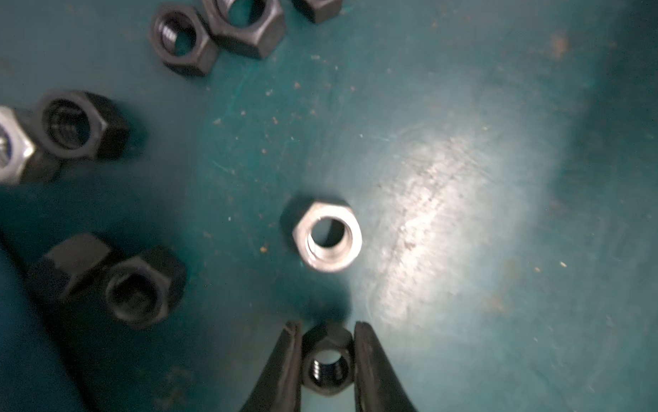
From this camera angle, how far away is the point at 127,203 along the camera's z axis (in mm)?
89

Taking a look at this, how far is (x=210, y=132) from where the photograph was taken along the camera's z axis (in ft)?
0.28

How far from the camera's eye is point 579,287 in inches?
4.32

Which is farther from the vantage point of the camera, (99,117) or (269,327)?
(269,327)

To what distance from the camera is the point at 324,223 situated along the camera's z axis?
0.10 meters

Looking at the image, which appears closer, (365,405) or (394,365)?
(365,405)

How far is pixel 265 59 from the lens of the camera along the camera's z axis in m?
0.08

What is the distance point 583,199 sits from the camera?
0.10m

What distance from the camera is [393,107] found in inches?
3.52

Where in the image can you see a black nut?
[327,363]

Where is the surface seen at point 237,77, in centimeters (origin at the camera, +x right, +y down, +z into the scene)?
(-3.2, -4.3, 8.4)

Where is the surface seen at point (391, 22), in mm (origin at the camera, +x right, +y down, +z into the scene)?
(22, -61, 84)

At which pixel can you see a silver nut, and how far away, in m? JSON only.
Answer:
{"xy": [328, 236], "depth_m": 0.096}

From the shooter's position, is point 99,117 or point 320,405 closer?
point 99,117

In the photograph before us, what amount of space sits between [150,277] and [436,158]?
11.2cm

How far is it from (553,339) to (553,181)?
0.233ft

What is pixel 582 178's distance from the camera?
10.0 centimetres

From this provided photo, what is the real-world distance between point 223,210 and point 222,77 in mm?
45

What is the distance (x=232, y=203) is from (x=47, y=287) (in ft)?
0.20
